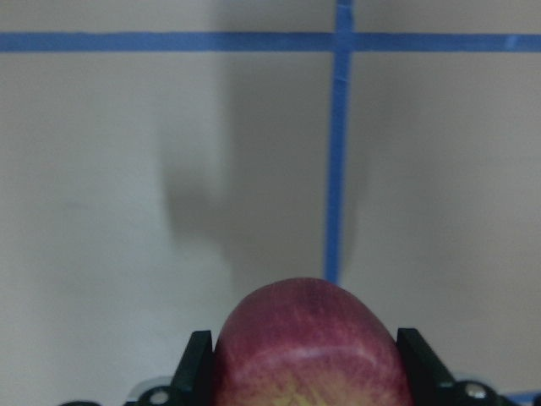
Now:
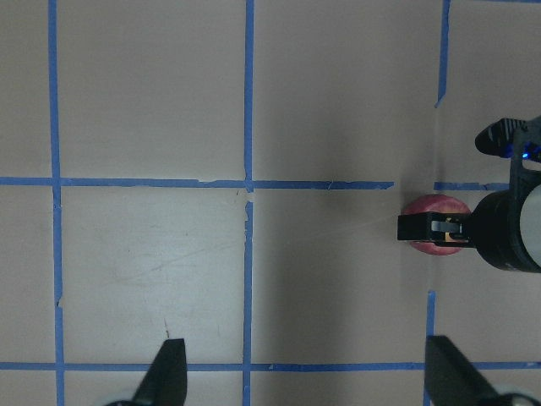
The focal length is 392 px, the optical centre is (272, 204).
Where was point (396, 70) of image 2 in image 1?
out of view
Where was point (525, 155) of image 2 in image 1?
moved
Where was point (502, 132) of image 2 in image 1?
moved
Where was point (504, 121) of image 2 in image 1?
moved
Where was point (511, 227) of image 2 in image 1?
moved
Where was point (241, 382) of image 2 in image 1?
out of view
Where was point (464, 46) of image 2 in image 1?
out of view
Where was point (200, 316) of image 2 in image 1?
out of view
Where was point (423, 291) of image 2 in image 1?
out of view
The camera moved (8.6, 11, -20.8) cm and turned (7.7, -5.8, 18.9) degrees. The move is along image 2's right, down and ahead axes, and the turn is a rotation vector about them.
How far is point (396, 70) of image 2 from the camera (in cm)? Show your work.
Match in image 1: out of view, so can't triangulate
Estimated depth ≈ 48.9 cm
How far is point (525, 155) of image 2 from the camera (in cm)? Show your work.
Match in image 1: it moved, so can't triangulate
Estimated depth ≈ 31.4 cm
